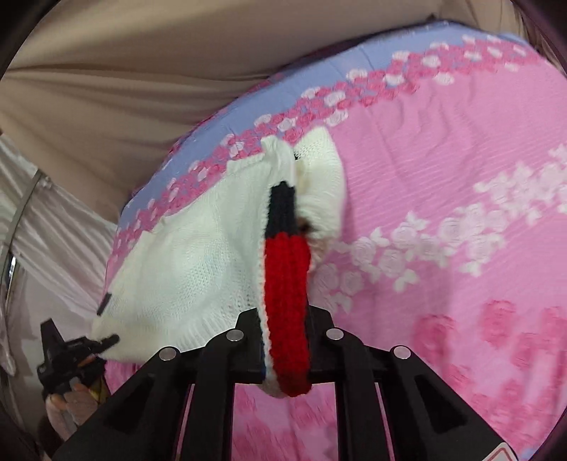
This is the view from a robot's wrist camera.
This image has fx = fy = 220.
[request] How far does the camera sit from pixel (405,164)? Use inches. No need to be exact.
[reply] 7 inches.
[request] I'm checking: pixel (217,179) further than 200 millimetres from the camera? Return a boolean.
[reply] True
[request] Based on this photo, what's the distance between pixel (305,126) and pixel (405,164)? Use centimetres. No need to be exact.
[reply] 17 centimetres.
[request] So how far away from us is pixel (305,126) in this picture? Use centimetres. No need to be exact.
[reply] 29 centimetres.
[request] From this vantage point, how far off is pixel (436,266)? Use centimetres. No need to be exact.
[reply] 14 centimetres.
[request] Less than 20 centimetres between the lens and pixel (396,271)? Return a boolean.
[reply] True
